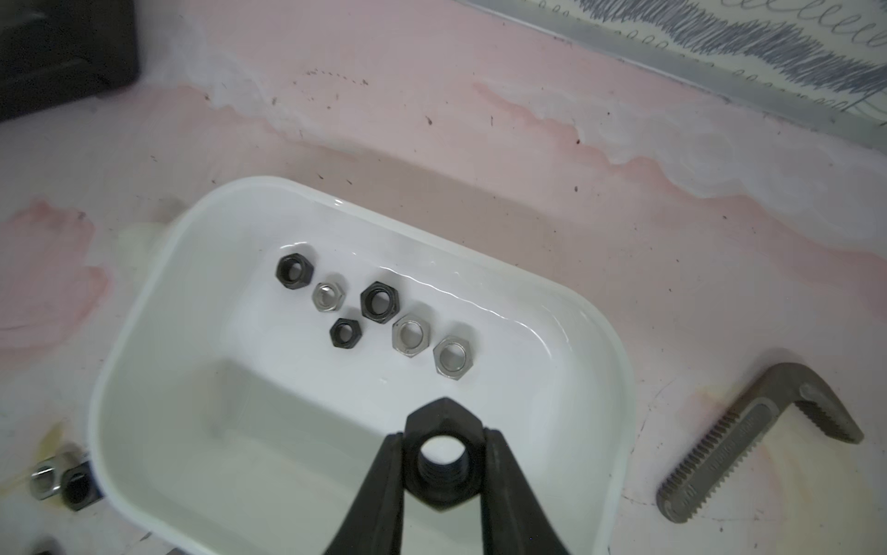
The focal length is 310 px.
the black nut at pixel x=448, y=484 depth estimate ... 0.09 metres.
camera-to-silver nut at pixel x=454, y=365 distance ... 0.21 metres.
